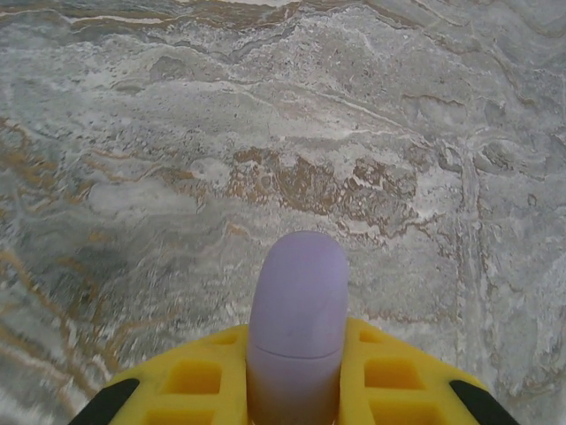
(1) So how far is point <274, 169> from point <363, 367>? In inches, please. Digits only.
Solution: 4.5
(2) What's the z-distance of point <274, 169> from the camera? In inches, please. Digits only.
Solution: 6.5
(3) Looking at this photo, what's the depth of point <206, 18>? In inches, please. Digits only.
Solution: 6.3
(4) How far from the camera would you say point <333, 82> is? In inches, please. Digits only.
Solution: 7.6
